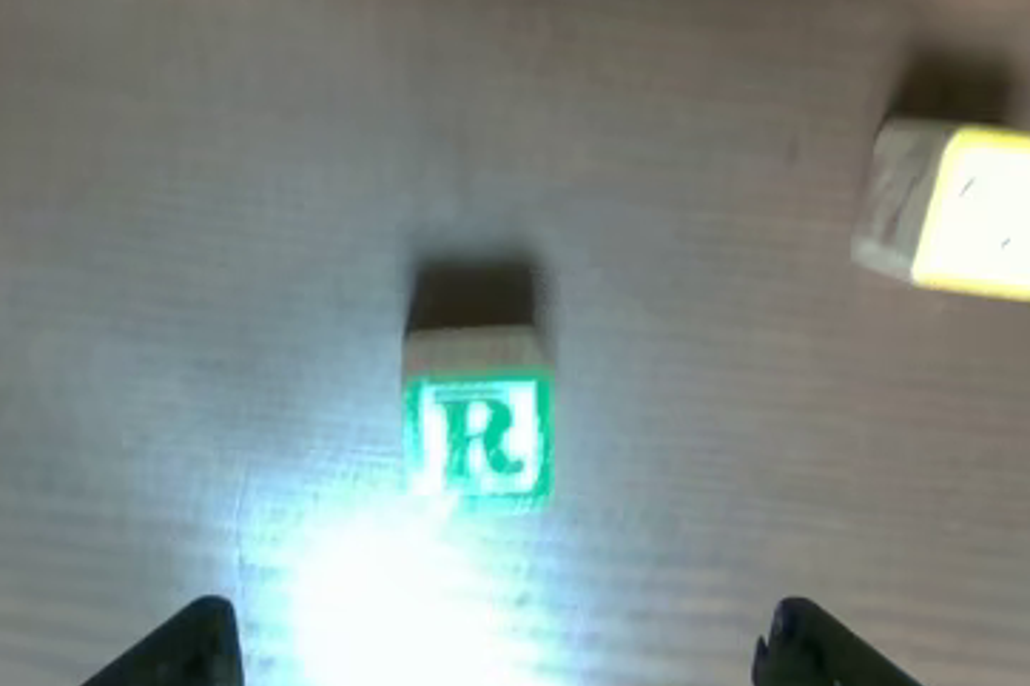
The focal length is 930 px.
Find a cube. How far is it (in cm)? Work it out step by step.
Position in the image: (977, 183)
Edges: (956, 289), (984, 127)
Apparent span = sqrt((984 - 956)^2 + (289 - 127)^2) = 164 px
True span ≈ 3.2 cm
Depth = focal length * true span / apparent span = 930 * 3.2 / 164 = 18.1 cm
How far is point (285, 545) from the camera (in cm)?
22.3
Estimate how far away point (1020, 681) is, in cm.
25.1
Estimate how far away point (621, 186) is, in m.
0.21
